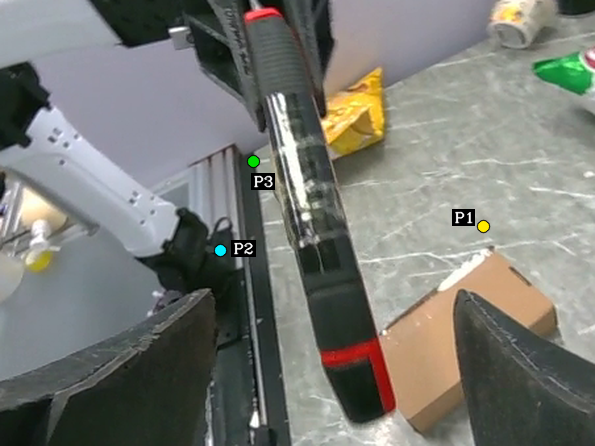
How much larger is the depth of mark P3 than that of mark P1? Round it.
About 0.30 meters.
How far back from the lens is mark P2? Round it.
About 0.78 meters.
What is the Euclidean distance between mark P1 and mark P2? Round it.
About 0.38 meters.
